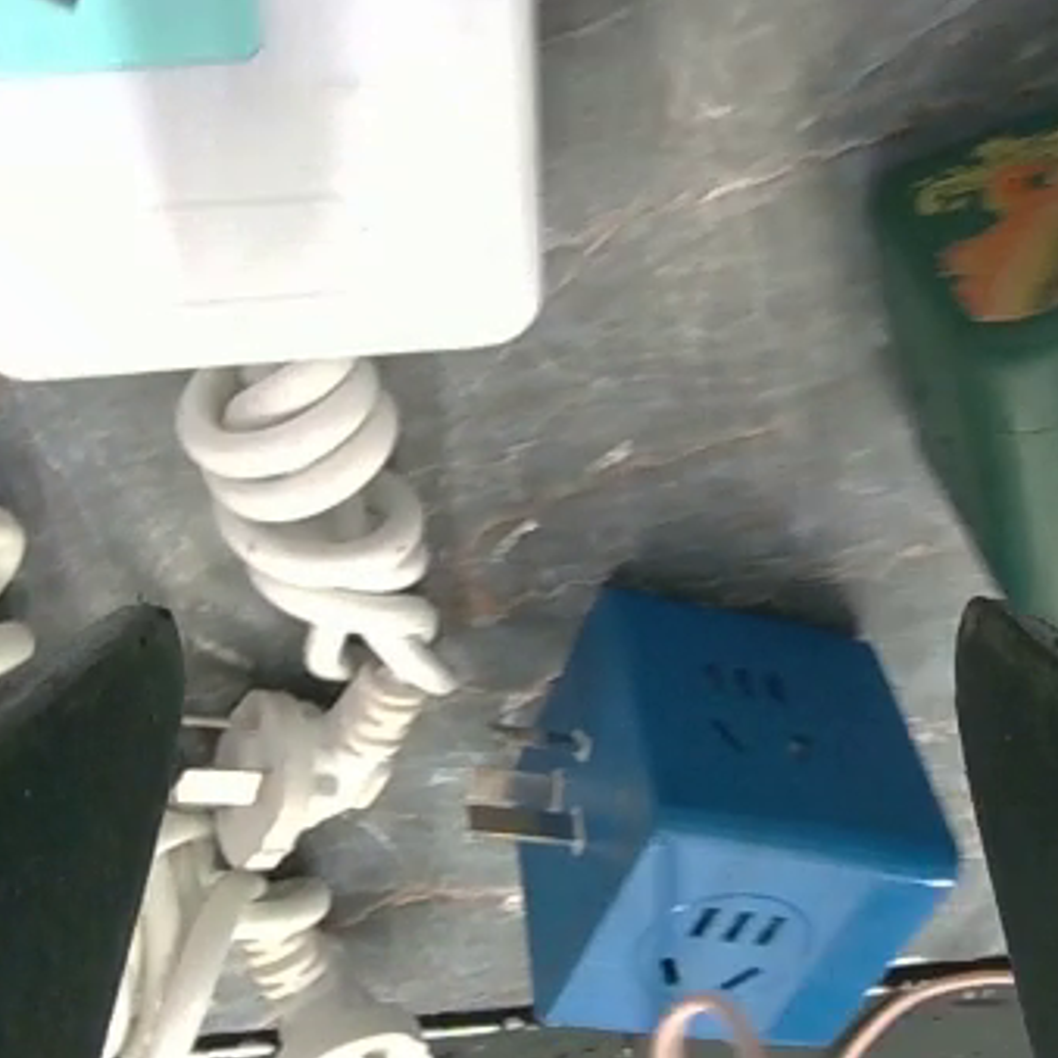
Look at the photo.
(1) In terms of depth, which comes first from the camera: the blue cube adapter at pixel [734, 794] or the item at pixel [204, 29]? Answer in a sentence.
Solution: From the camera's viewpoint, the closer of the blue cube adapter at pixel [734, 794] and the item at pixel [204, 29] is the item at pixel [204, 29].
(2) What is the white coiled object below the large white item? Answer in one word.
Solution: Cable
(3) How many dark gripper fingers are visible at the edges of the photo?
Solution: Two
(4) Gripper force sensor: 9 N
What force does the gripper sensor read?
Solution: 9 N
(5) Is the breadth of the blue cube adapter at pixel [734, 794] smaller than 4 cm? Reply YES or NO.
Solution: NO
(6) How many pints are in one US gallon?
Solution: Eight pints
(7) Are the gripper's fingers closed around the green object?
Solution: No, they aren't
